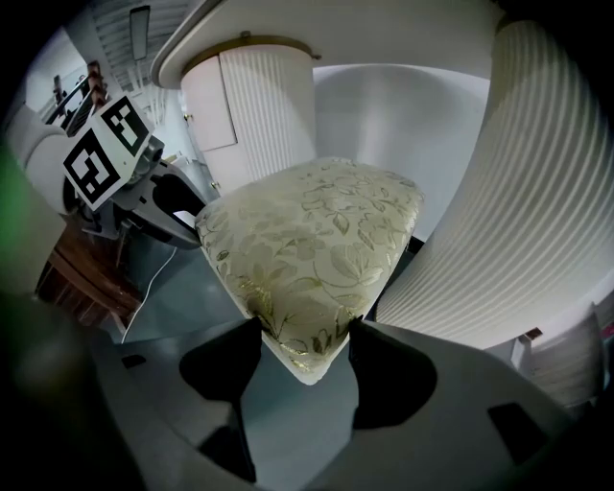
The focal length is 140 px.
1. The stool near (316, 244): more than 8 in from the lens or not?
No
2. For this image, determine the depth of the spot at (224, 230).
118 mm
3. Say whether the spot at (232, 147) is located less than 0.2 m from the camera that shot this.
No
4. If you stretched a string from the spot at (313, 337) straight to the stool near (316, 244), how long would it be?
62 mm
